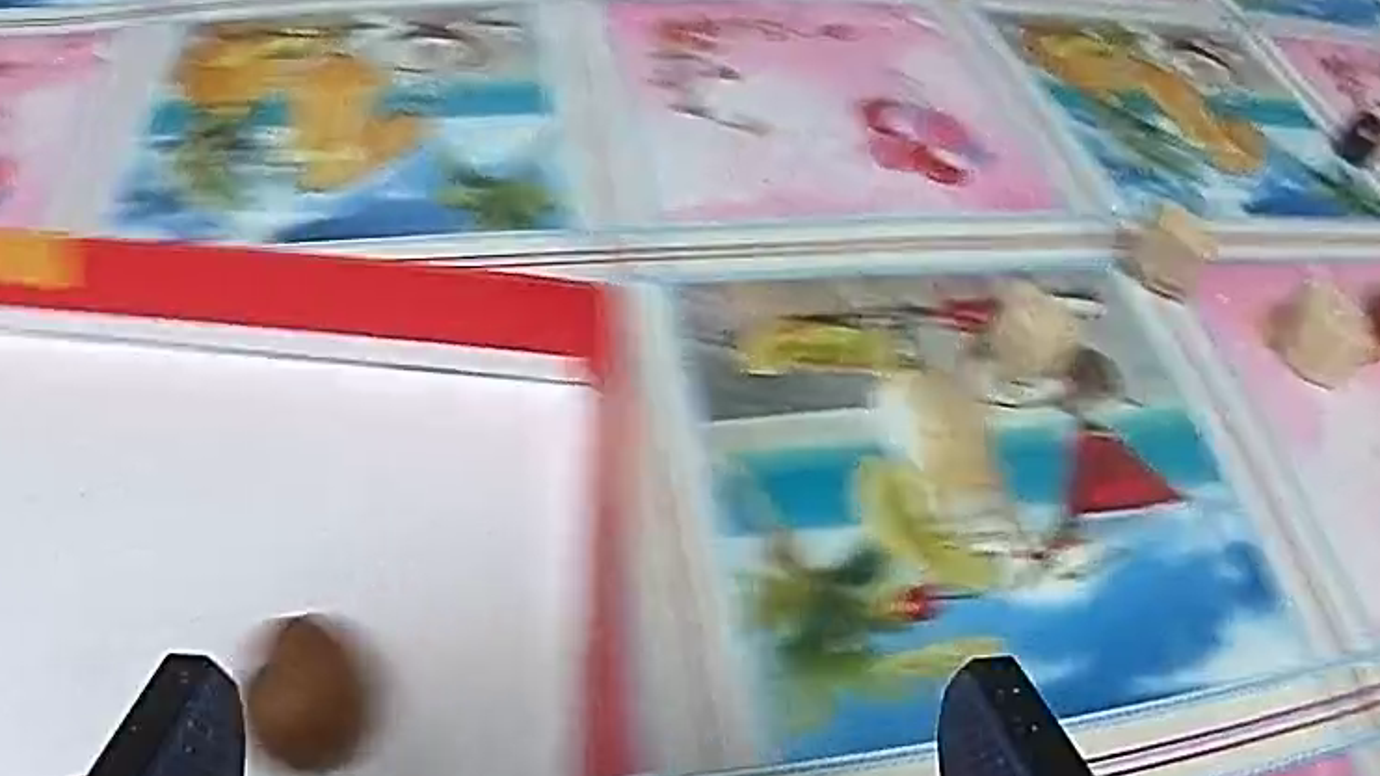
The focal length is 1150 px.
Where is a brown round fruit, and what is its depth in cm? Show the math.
Pixel: (309, 682)
Endpoints: (254, 668), (369, 726)
Span in pixels = sqrt((369 - 254)**2 + (726 - 668)**2) = 129 px
Actual span ~ 2.0 cm
Distance from the camera = focal length * actual span / span in pixels = 1150 * 2.0 / 129 = 17.8 cm
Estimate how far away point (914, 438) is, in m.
0.239
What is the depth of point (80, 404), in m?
0.225
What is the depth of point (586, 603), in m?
0.201
